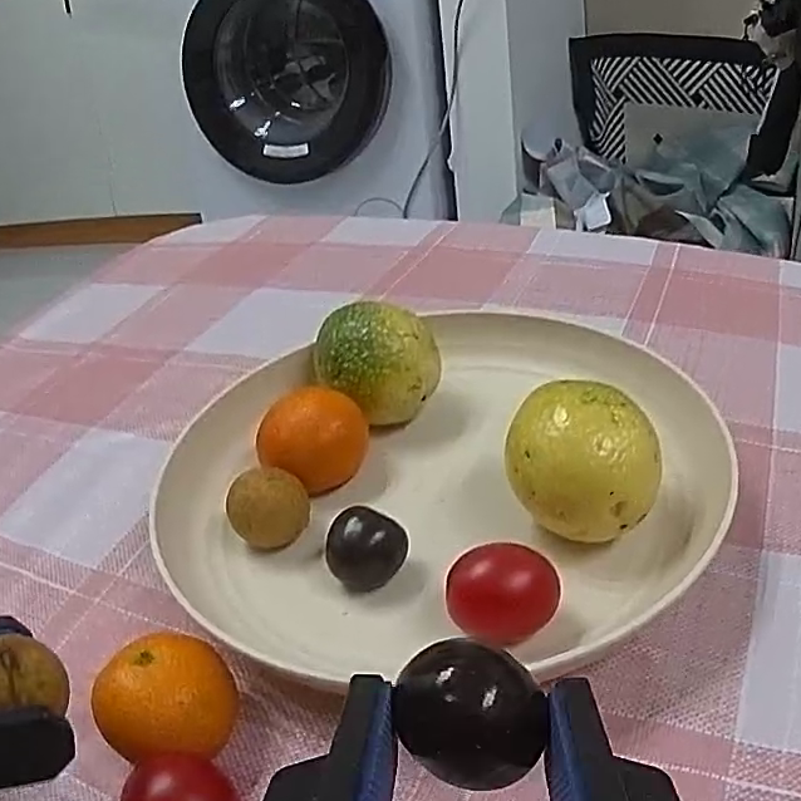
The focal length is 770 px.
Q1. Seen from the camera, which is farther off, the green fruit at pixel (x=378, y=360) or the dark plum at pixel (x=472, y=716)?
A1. the green fruit

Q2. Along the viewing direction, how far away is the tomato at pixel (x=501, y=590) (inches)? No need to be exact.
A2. 7 in

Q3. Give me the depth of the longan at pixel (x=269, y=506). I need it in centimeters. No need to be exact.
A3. 23 cm

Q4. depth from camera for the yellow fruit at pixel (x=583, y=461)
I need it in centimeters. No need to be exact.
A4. 21 cm

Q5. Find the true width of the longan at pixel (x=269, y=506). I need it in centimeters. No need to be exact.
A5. 3 cm

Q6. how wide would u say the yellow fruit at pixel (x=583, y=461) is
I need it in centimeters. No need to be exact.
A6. 4 cm

